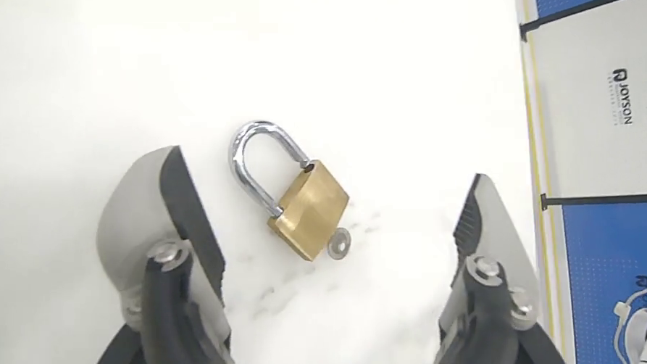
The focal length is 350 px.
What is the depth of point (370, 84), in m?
0.24
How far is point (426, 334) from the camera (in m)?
0.29
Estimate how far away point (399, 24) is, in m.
0.28
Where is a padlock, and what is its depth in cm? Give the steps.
Position in the image: (305, 217)
Edges: (268, 211), (324, 166)
Size in pixels = sqrt((324 - 268)**2 + (211 - 166)**2) = 72 px
Actual size ~ 4.0 cm
Distance = focal length * actual size / size in pixels = 350 * 4.0 / 72 = 19.4 cm
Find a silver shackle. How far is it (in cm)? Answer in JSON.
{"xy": [256, 127], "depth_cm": 17.4}
